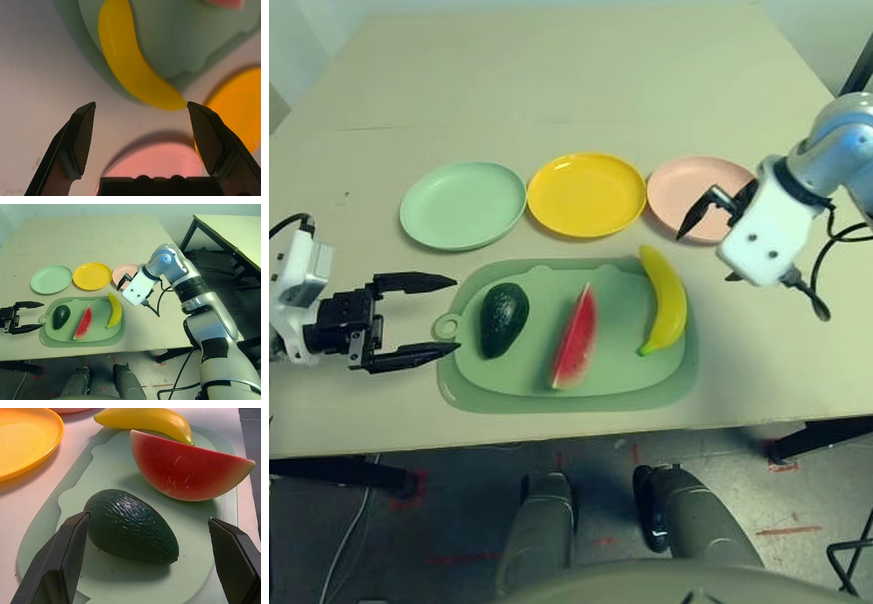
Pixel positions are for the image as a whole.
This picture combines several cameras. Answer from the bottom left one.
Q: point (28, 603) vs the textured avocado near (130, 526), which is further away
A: the textured avocado near (130, 526)
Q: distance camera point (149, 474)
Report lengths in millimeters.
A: 235 millimeters
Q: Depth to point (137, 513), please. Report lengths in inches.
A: 6.5 inches
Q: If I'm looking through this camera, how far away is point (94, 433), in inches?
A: 13.8 inches
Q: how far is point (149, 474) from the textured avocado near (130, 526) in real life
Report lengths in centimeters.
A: 9.2 centimeters
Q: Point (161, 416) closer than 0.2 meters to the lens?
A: no
